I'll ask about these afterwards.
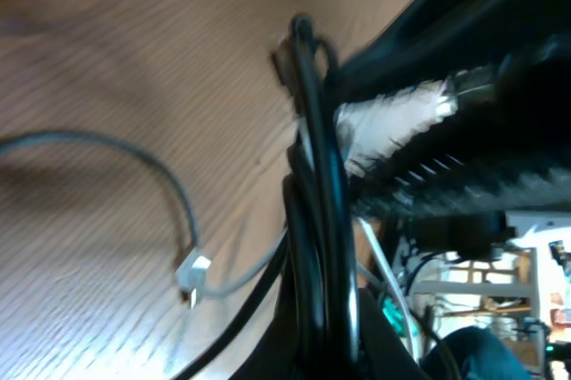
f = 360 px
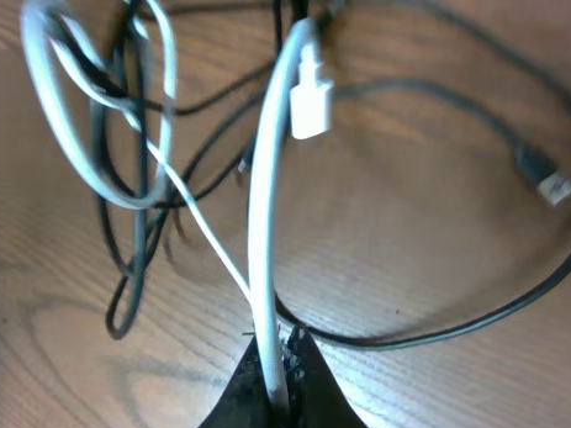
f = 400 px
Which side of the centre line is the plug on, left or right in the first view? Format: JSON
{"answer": "left"}

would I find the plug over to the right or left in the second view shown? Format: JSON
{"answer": "right"}

